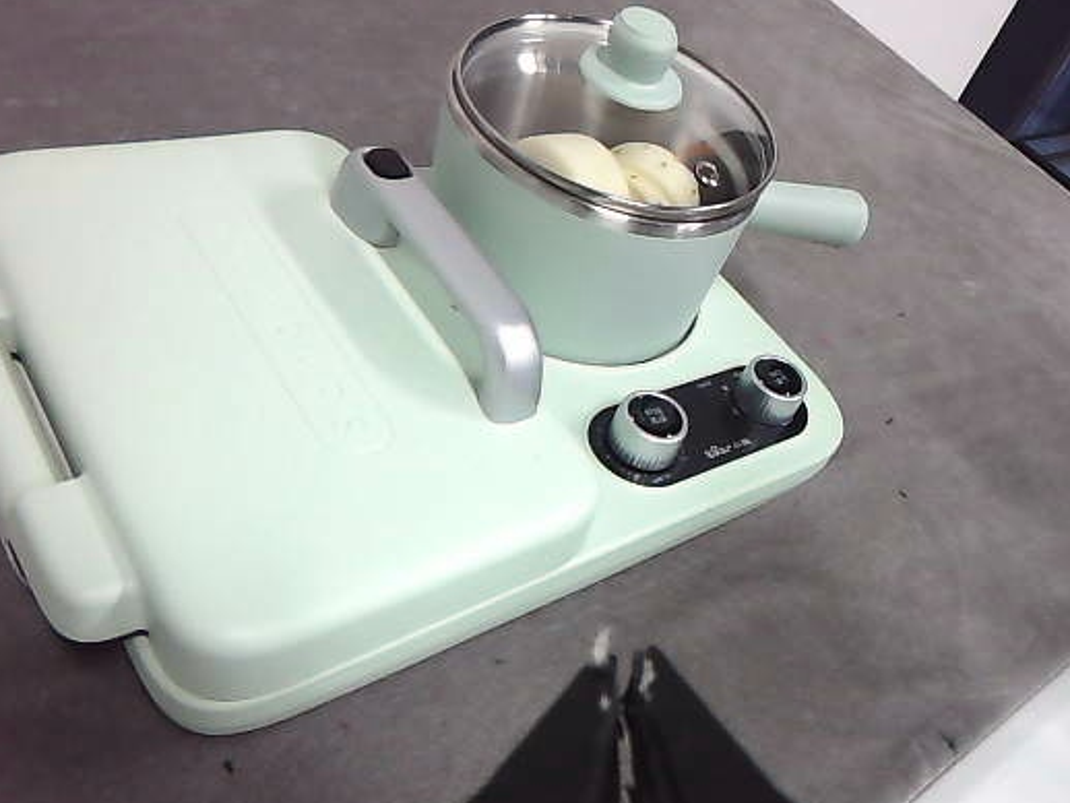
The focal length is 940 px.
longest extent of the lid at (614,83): 153 mm
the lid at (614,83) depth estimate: 416 mm
